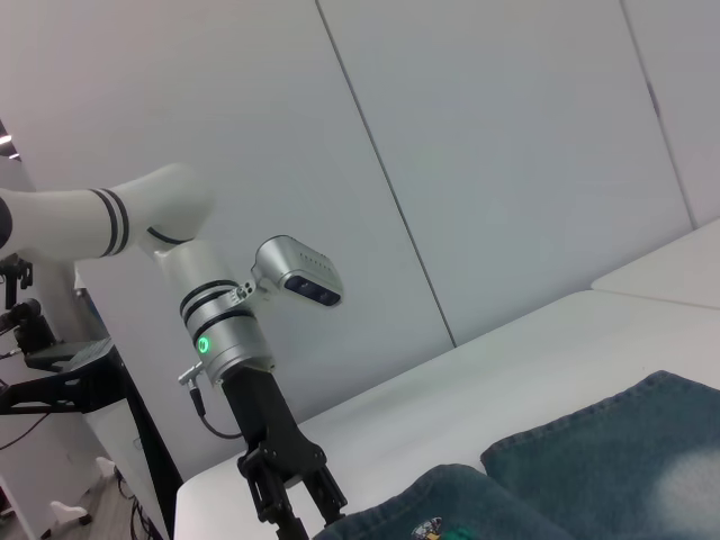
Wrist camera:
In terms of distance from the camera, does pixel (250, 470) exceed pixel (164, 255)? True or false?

false

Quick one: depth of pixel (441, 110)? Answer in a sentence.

Judging by eye, pixel (441, 110) is 88.7 centimetres from the camera.

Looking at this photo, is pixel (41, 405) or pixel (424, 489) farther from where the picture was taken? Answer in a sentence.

Of pixel (41, 405) and pixel (424, 489), the more distant from the viewpoint is pixel (41, 405).

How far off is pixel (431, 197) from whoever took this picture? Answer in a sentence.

Measured from the camera, pixel (431, 197) is 90.2 centimetres away.

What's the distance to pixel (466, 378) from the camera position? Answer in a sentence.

Pixel (466, 378) sits 80.2 centimetres from the camera.

